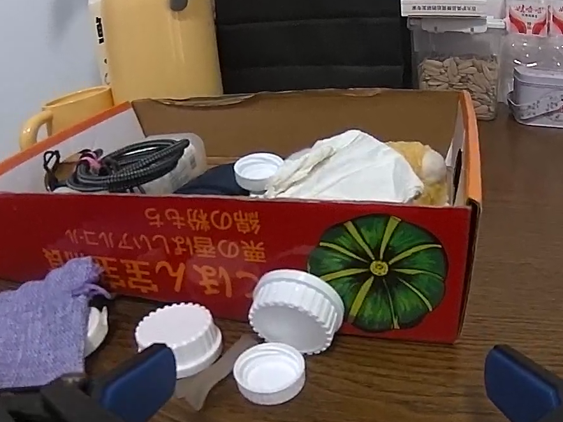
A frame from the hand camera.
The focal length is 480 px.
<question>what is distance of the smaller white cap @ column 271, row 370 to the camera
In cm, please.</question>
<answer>19.1 cm</answer>
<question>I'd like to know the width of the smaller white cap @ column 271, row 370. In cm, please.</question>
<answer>3.0 cm</answer>
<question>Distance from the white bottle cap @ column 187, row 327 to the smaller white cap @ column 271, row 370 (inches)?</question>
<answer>1.8 in</answer>
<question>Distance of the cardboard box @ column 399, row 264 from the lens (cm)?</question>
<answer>19.2 cm</answer>
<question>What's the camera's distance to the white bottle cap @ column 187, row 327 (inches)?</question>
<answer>8.1 in</answer>
